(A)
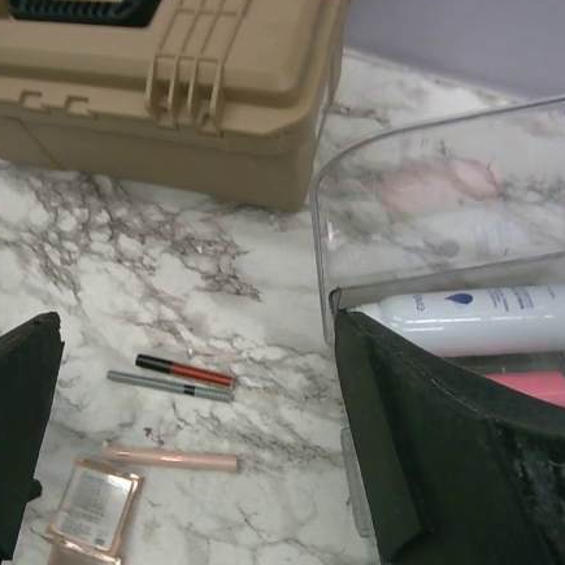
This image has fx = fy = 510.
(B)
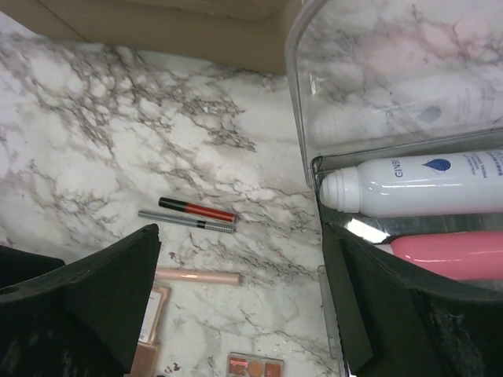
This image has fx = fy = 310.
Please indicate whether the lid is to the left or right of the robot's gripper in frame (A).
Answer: left
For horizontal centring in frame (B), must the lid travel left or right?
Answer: left
